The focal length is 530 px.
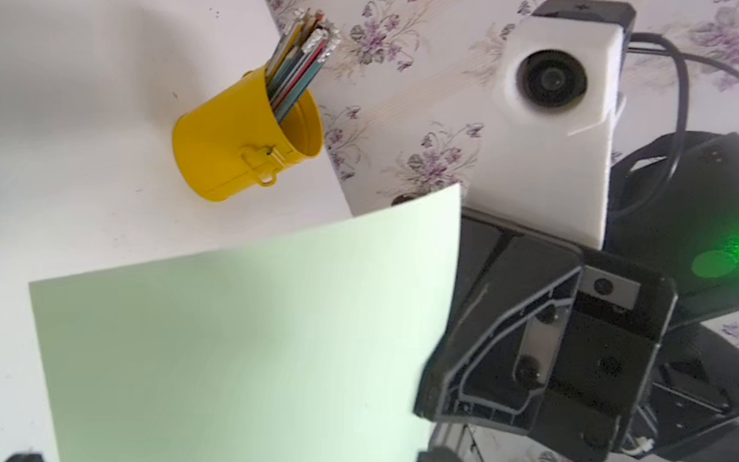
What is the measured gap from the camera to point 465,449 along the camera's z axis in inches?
36.16

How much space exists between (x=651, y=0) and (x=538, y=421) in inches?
26.79

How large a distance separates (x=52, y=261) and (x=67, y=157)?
0.081m

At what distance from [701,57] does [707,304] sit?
0.574 meters

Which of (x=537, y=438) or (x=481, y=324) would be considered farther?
(x=537, y=438)

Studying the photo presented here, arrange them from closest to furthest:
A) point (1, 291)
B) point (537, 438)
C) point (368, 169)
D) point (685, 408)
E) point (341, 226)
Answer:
point (341, 226), point (537, 438), point (1, 291), point (685, 408), point (368, 169)

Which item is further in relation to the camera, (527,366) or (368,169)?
(368,169)

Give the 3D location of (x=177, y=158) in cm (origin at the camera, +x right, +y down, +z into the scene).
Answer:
(-18.5, -6.5, 47.7)

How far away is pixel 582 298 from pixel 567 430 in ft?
0.147

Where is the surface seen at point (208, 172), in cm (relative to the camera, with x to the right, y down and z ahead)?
(-15.2, -5.1, 47.4)

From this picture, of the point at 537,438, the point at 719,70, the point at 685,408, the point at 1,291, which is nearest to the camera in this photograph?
the point at 537,438

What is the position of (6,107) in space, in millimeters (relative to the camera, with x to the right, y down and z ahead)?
(-260, -82, 325)

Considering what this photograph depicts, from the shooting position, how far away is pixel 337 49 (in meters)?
0.855

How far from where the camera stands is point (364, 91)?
2.824 feet

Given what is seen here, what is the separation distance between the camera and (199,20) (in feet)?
1.918

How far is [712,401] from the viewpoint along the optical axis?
36.2 centimetres

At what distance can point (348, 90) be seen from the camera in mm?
867

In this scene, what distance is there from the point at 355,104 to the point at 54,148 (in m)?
0.574

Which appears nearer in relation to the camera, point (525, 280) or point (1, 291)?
point (525, 280)

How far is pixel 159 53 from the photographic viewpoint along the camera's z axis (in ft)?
1.635

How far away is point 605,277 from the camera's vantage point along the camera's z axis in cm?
22.4

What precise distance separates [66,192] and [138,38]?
197 mm

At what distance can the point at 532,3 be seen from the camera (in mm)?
773
